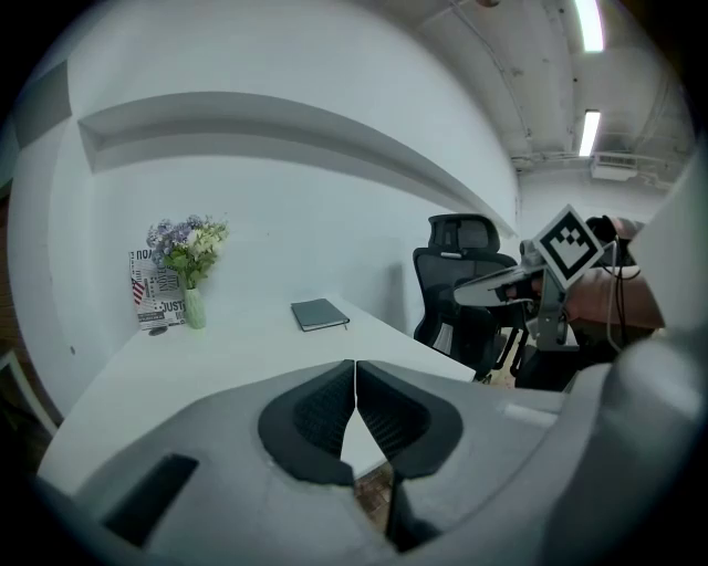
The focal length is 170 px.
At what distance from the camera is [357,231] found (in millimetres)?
764

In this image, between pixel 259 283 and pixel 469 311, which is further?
pixel 469 311

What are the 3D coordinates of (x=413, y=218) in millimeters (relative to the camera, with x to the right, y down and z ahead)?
(353, -383, 955)

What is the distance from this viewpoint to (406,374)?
85 millimetres

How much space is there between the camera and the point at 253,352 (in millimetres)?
344

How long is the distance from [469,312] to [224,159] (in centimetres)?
118.4

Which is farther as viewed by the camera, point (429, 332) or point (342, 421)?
point (429, 332)

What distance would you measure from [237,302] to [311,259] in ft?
1.086

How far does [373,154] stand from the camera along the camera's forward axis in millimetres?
730

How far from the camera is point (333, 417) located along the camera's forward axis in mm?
79

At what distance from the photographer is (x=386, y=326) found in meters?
0.499

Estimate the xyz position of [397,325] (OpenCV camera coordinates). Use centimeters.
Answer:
(27.4, 29.0, 104.1)

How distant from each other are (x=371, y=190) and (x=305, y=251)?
44.4 centimetres

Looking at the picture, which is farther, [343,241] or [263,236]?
[343,241]

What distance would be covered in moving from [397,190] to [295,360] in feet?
3.065

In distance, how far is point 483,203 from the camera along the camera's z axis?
1313 millimetres

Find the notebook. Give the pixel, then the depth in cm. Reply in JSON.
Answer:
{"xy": [319, 316], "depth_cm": 53.8}

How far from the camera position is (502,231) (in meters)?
2.088
